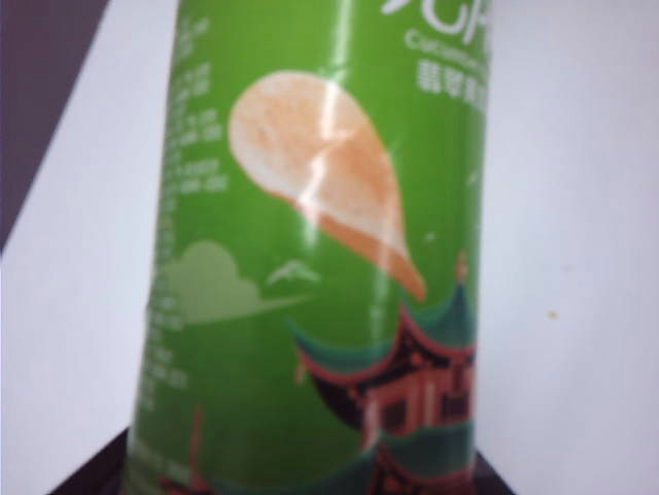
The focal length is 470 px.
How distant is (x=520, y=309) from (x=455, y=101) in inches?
6.43

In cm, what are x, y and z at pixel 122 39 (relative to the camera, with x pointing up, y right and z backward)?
(11.0, -11.4, -24.7)

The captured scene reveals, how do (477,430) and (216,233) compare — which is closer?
(216,233)

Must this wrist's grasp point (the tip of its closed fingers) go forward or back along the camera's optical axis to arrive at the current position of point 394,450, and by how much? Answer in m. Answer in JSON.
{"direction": "back", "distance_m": 0.038}

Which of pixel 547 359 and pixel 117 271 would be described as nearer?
pixel 547 359

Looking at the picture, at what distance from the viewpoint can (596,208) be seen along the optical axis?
0.208 m

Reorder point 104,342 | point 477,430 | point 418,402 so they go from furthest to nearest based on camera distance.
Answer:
point 104,342 > point 477,430 > point 418,402

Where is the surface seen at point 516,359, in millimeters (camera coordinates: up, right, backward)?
(-48, 77, -203)

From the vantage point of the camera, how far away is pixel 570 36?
21.9cm

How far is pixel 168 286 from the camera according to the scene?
63 millimetres

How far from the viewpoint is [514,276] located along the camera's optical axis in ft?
0.682

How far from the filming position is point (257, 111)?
59mm

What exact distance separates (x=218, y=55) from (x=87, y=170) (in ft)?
0.687

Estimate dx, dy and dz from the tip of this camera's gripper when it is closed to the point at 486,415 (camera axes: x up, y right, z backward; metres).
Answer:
(-0.033, 0.073, -0.107)

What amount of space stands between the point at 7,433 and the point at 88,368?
0.051 metres

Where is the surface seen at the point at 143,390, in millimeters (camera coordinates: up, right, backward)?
(-20, -27, -65)

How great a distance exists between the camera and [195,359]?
0.058m

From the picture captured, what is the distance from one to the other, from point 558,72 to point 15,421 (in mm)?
305

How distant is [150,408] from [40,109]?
241 millimetres

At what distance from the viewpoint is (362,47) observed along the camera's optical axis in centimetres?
5.9

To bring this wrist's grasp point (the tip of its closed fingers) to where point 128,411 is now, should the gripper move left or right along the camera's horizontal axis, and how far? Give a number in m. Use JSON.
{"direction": "left", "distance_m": 0.089}

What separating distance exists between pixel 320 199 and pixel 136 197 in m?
0.204

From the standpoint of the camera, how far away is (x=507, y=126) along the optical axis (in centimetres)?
21.7

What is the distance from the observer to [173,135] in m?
0.067

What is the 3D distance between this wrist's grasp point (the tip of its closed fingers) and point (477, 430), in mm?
133

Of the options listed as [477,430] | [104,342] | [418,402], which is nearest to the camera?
[418,402]
